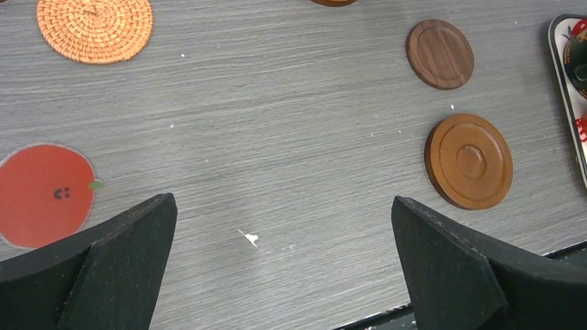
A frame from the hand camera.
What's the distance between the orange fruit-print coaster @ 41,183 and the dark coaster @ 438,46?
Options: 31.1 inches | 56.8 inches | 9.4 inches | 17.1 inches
17.1 inches
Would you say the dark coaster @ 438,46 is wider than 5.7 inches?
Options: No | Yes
No
